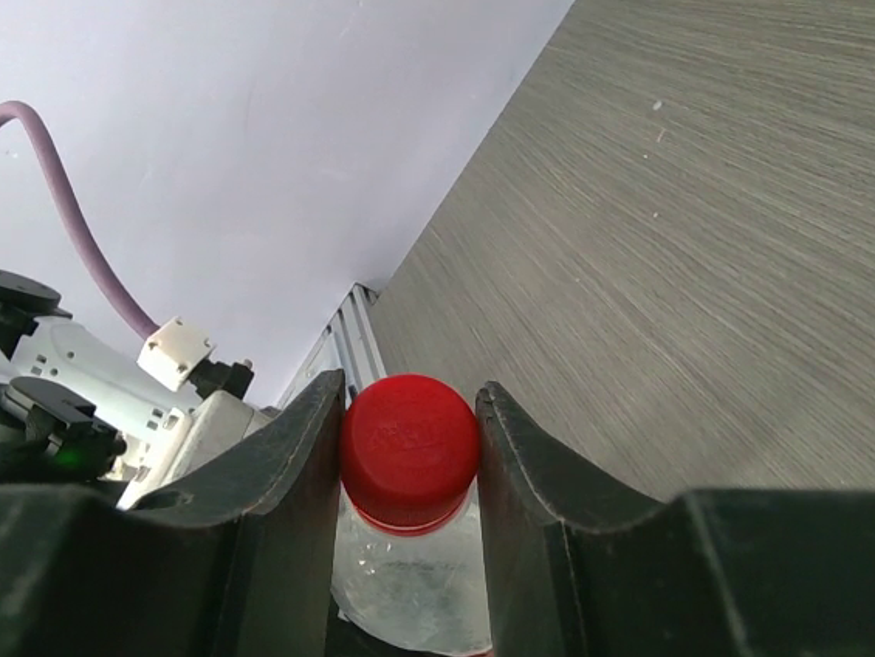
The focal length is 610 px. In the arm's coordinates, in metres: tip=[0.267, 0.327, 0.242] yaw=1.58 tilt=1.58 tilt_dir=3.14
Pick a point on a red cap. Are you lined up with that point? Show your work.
Red cap: pixel (411, 428)
Where the gripper would land if it went straight down: (835, 572)
Error right in the image ≈ 0.014 m (measured parallel to the ground, though from here the point appears left of the landing spot)
Error up in the image ≈ -0.021 m (measured parallel to the ground, though from here the point appears above the landing spot)
Image right, in the arm's axes = (cos(yaw), sin(yaw)) = (cos(1.58), sin(1.58)) = (-0.009, 1.000)
Image up, in the arm's axes = (-sin(yaw), cos(yaw)) = (-1.000, -0.009)
Move = error right · image right + error up · image up = 0.014 · (-0.009, 1.000) + (-0.021) · (-1.000, -0.009) = (0.021, 0.014) m
Goal = tip + move = (0.267, 0.327) + (0.021, 0.014) = (0.288, 0.341) m
Length of the move = √(0.021² + 0.014²) = 0.025 m
Lined up (within 0.02 m)? 0.025 ≥ 0.02, so no
